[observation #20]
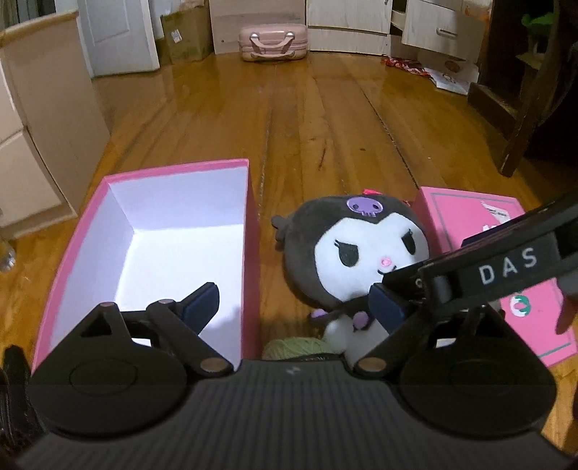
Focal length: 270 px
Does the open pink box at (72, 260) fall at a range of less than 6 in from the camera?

no

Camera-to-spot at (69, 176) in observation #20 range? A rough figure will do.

about 15 in

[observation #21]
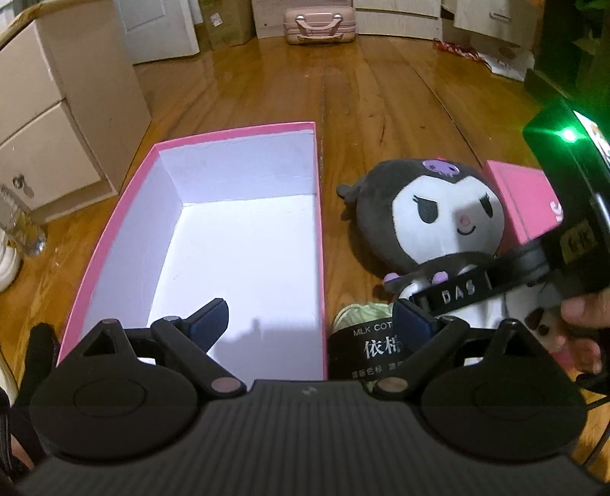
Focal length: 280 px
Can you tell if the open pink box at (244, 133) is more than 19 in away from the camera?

no

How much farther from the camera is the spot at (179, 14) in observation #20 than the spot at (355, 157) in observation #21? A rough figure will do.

16 in

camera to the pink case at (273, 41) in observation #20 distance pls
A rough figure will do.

about 34 in

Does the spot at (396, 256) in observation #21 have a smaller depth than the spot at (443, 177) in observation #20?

yes

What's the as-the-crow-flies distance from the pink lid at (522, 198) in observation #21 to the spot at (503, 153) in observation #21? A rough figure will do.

about 8 in

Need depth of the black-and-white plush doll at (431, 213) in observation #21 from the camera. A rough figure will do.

about 8 in

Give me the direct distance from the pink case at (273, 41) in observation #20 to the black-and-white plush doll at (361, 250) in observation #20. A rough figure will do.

about 39 in

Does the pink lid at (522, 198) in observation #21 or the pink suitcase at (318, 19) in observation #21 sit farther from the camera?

the pink suitcase

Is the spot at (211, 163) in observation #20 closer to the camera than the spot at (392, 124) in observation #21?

yes

